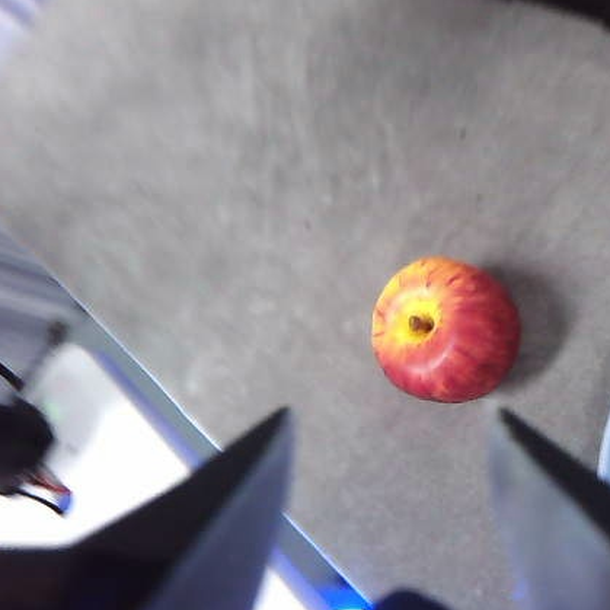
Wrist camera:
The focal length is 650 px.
In terms of width, is the apple larger than 30 mm?
A: No
B: Yes
B: Yes
Would the apple need to be nudged right or left to be horizontally centred in the image?
A: left
B: right
A: left
